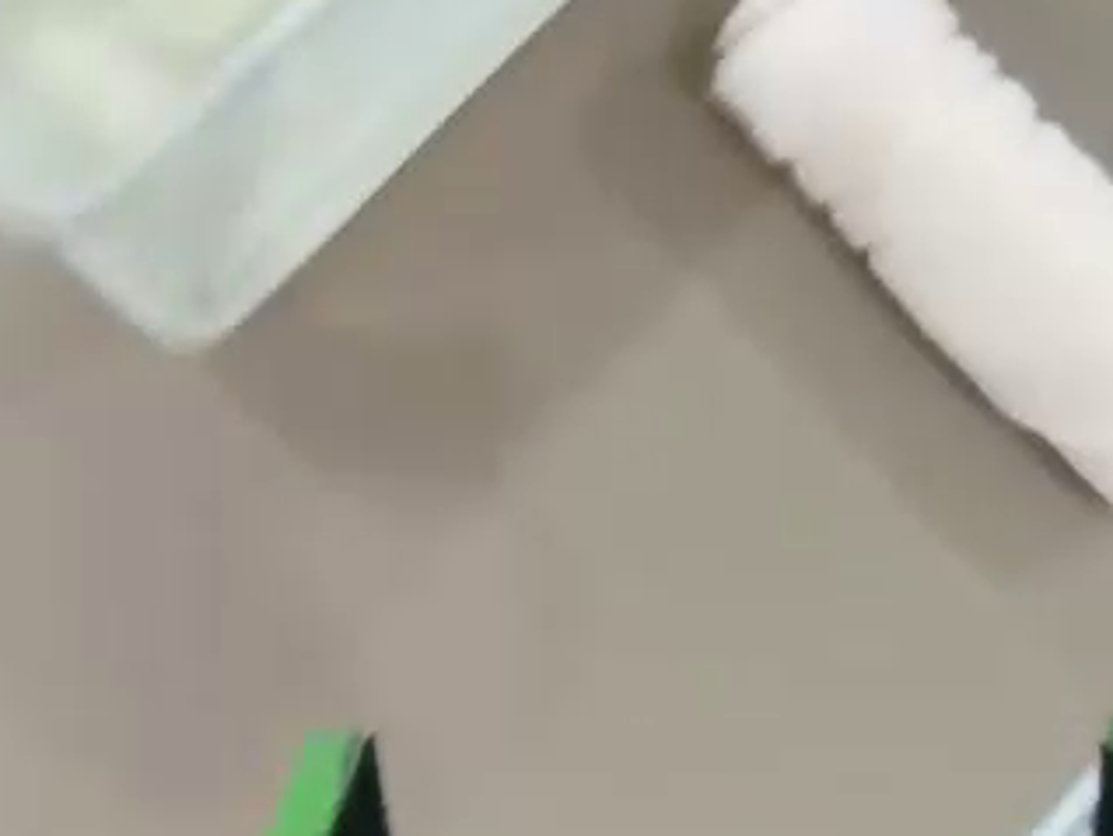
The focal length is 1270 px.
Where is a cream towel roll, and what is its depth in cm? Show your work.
Location: (992, 225)
Endpoints: (910, 315), (1083, 157)
Span in the image = √((1083 - 910)² + (315 - 157)²) = 234 px
True span ≈ 7.3 cm
Distance from the camera = focal length × true span / span in the image = 1270 × 7.3 / 234 = 39.6 cm
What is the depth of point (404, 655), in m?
0.38
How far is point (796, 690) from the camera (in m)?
0.40
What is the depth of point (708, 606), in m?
0.40
